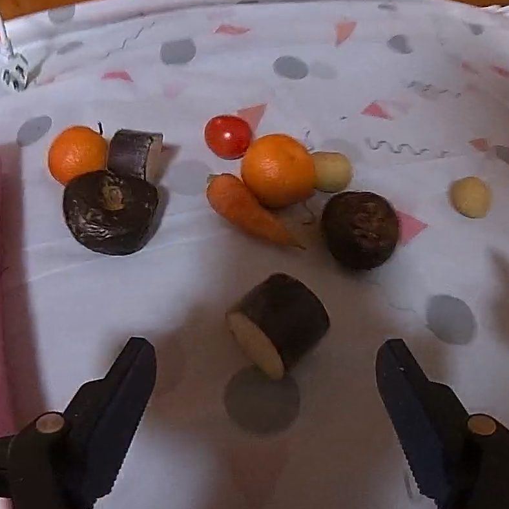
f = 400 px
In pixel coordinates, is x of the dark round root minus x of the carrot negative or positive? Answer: Negative.
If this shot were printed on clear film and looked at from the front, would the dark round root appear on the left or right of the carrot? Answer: Left.
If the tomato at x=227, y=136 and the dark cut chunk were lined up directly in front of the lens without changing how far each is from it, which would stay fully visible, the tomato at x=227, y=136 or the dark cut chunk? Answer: The dark cut chunk.
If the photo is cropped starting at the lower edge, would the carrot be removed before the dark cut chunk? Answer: No.
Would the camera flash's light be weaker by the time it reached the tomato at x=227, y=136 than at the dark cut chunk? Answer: Yes.
